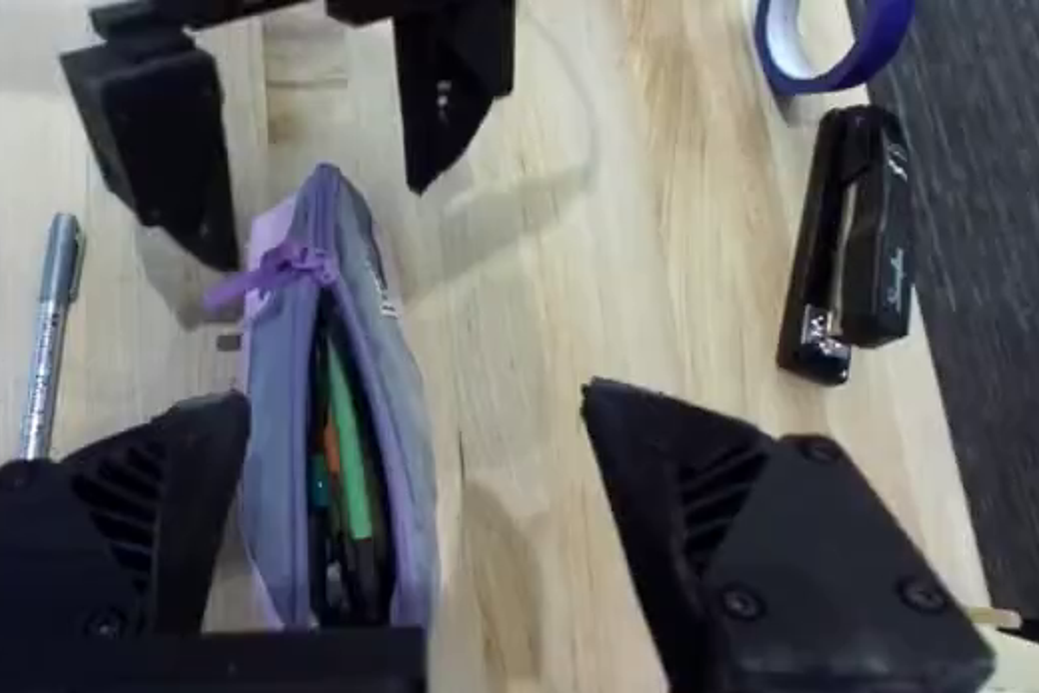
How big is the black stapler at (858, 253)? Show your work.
True span ≈ 17.1 cm
Edges: (834, 383), (885, 110)
Apparent span = sqrt((885 - 834)^2 + (383 - 110)^2) = 278 px
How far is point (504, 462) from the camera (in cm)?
38.4
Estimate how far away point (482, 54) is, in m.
0.29
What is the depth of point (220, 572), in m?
0.34
